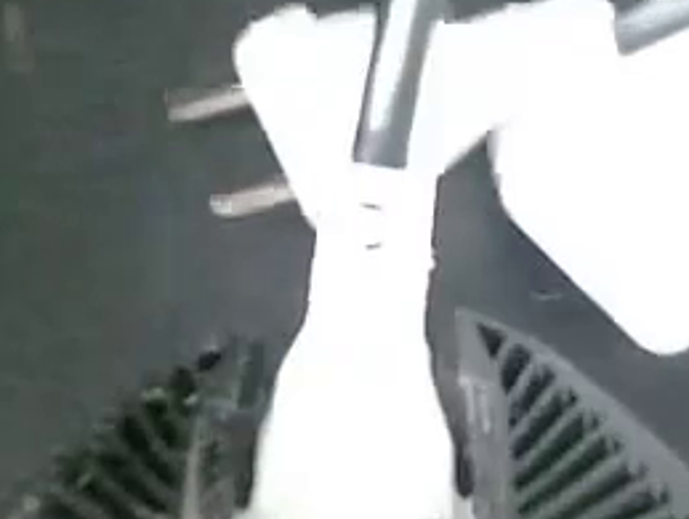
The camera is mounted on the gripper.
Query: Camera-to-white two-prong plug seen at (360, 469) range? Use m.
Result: about 0.121 m
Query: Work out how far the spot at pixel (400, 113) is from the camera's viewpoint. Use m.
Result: about 0.122 m
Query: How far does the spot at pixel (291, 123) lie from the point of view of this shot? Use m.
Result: about 0.130 m
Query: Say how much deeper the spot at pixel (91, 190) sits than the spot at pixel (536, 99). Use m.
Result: about 0.029 m
